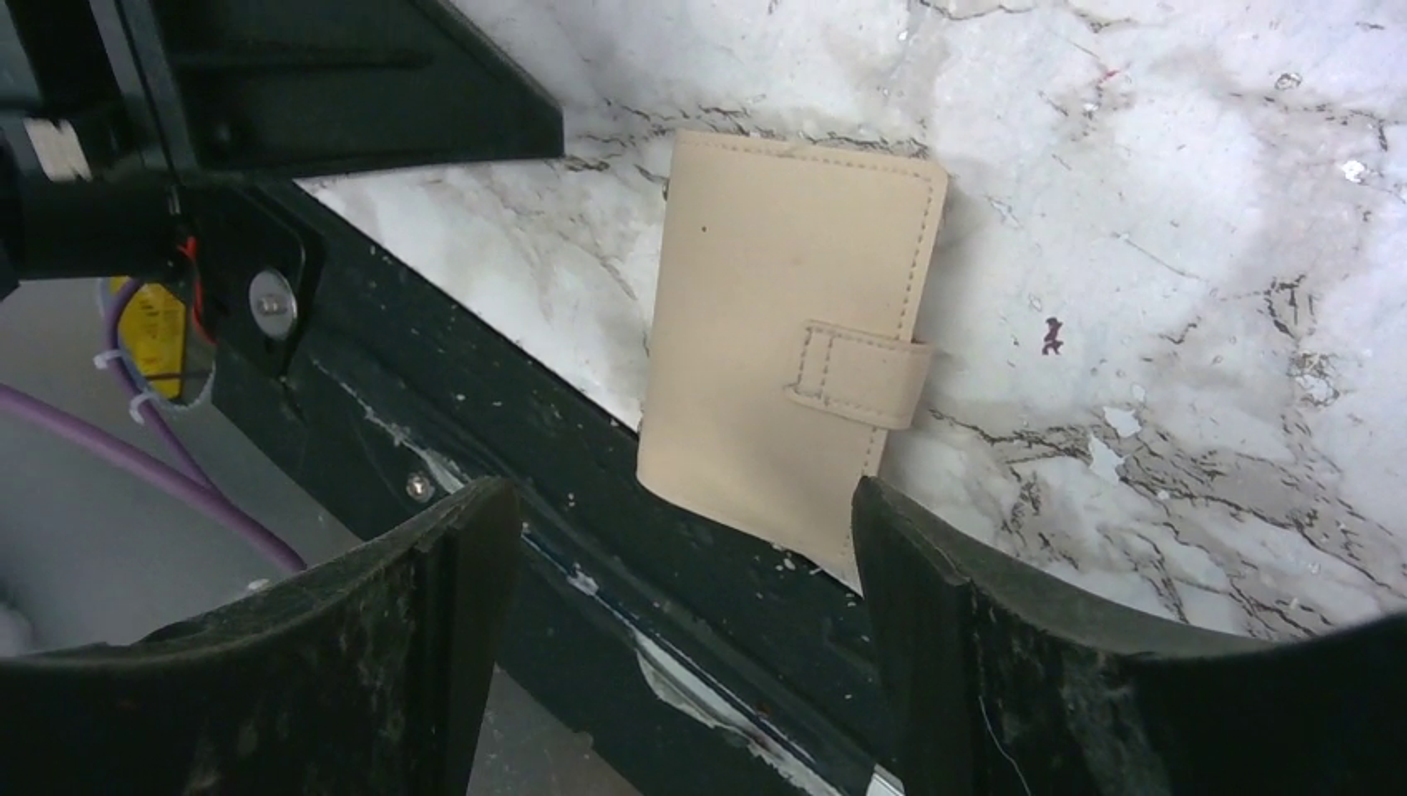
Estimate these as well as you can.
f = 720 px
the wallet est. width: 77 millimeters
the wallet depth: 187 millimeters
